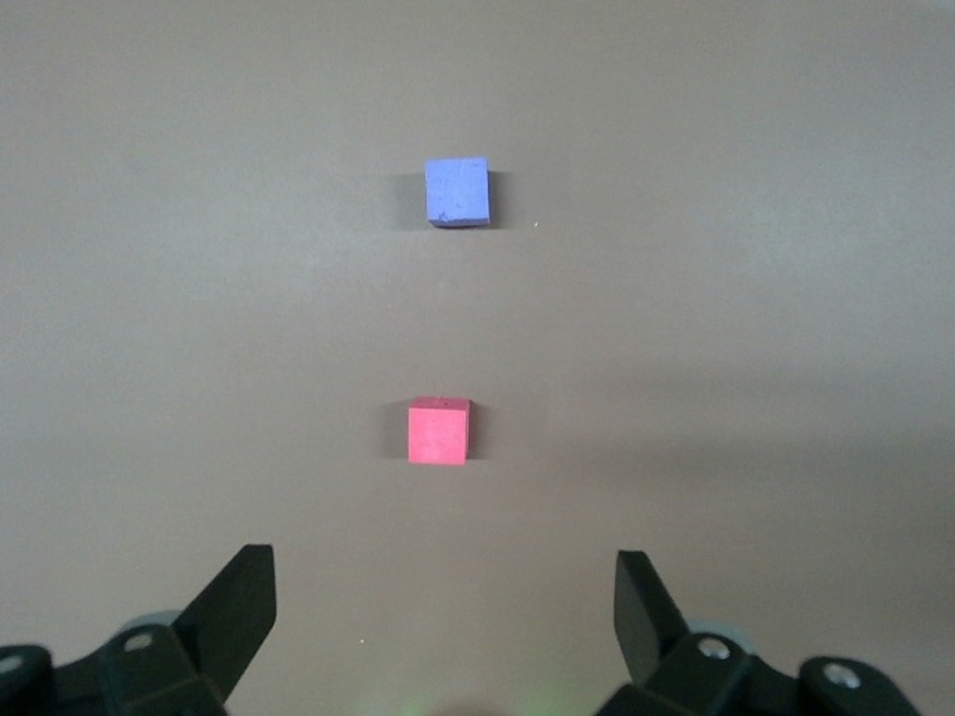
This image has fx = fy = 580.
Q: Along the gripper's forward direction, how far do the fingertips have left to the pinkish-red cube, in cm?
A: 43.4
Q: Sideways, where's the pinkish-red cube compared to the fingertips, in cm? Positive means right.
A: -3.8
